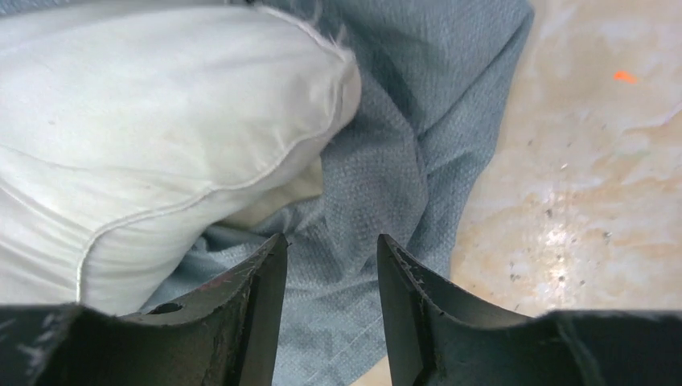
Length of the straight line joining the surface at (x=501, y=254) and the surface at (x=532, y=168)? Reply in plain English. About 0.052 m.
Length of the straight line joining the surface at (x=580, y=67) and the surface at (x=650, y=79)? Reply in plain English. About 0.032 m.
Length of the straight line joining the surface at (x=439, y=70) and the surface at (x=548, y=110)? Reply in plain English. About 0.066 m.
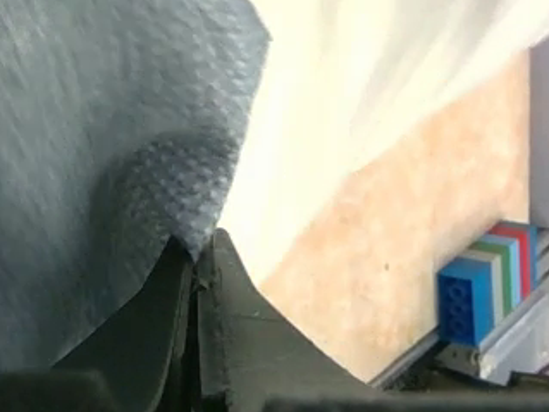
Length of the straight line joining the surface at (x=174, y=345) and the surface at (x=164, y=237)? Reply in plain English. About 0.050 m.
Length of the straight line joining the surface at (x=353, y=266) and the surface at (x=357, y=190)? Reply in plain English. About 0.056 m.
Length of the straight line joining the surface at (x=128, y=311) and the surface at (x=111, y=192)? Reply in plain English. About 0.049 m.
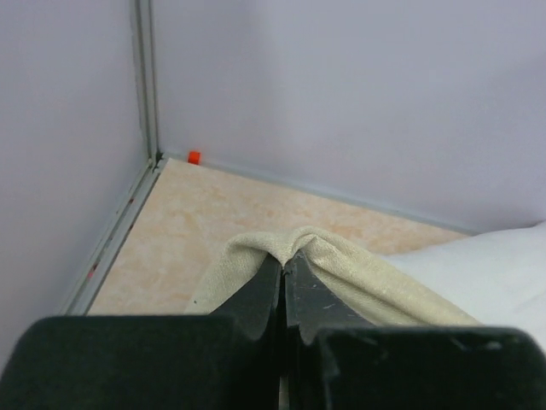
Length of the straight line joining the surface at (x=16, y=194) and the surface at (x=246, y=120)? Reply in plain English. About 0.454 m.
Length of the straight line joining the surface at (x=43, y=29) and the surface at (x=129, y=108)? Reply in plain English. About 0.291 m.
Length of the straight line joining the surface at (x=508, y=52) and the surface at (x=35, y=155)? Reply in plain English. About 0.726 m.
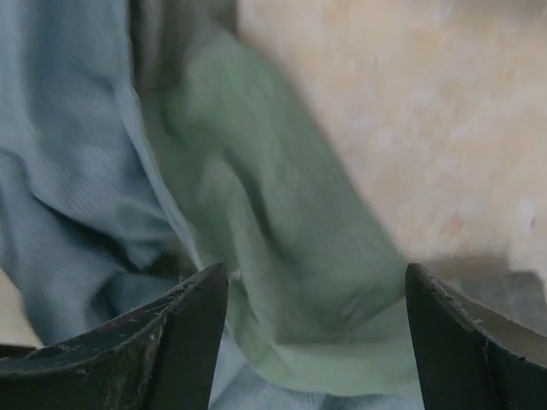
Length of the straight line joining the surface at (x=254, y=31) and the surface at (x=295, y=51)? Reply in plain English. About 0.032 m.
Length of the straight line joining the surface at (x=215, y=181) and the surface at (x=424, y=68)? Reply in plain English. About 0.160 m.
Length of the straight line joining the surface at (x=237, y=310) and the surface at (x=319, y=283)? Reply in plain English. About 0.063 m.
